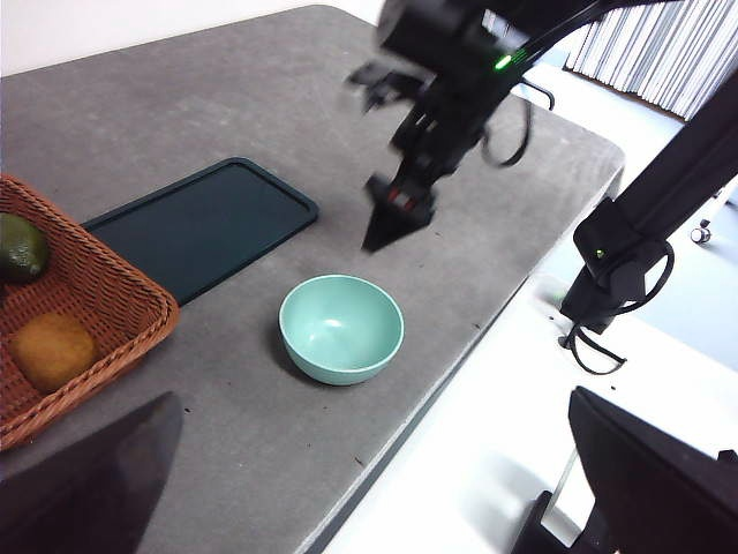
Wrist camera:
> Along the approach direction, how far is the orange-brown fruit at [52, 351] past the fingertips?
26.8 centimeters
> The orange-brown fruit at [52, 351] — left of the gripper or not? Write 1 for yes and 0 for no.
1
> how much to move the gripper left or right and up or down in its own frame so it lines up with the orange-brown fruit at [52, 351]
left 26.1 centimeters and down 13.1 centimeters
